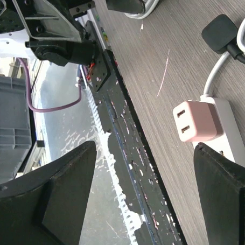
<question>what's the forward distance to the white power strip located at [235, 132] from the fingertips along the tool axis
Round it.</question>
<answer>It's 3 in.</answer>
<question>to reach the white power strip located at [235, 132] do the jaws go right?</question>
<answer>yes</answer>
